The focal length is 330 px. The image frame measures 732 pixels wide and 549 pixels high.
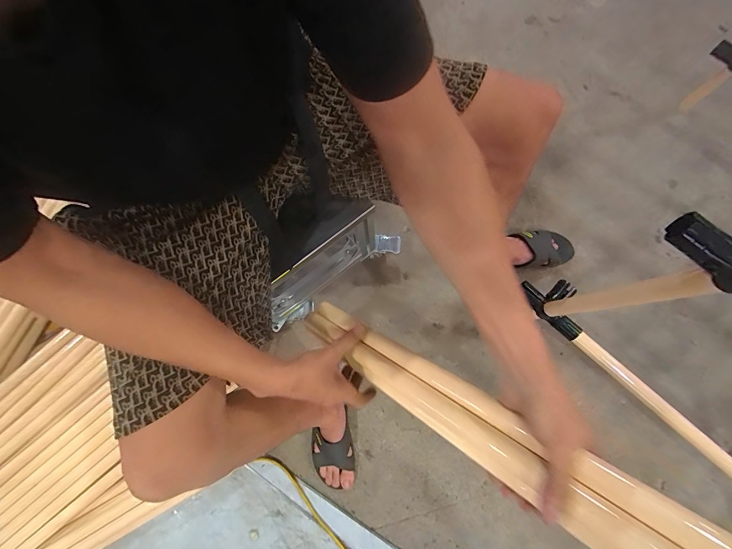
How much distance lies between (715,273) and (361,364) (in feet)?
1.272

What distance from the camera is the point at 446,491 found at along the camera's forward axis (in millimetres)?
768

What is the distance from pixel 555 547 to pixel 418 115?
3.118ft

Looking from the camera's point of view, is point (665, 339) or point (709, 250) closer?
point (709, 250)

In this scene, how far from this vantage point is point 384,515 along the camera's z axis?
764mm

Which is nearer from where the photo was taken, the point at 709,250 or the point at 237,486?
the point at 709,250

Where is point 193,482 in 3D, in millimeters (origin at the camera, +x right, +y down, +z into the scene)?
(-207, 250, 399)

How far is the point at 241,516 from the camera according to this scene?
78.0cm

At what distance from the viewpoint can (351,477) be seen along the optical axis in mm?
771

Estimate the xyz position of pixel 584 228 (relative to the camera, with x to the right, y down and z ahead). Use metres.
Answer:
(0.594, -0.126, 0.906)

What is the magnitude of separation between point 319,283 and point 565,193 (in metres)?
0.742

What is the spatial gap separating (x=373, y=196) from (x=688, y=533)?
489 mm

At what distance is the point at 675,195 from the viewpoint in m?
0.918

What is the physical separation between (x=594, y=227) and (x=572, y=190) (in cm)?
12.4

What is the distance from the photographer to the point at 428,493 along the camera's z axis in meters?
0.771

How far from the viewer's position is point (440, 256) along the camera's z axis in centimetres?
32.8

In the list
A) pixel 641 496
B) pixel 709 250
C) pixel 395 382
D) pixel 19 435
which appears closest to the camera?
pixel 641 496

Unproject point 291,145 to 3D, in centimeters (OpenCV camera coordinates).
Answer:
(-9.6, -16.5, 42.8)

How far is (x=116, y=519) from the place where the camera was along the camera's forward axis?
780 millimetres

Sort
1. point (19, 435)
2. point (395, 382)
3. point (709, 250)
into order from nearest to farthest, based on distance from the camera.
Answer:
point (709, 250) → point (395, 382) → point (19, 435)

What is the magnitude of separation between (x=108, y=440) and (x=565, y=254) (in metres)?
1.247

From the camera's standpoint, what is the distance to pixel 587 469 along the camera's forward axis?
0.289 m

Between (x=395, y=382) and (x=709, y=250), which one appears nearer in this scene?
(x=709, y=250)
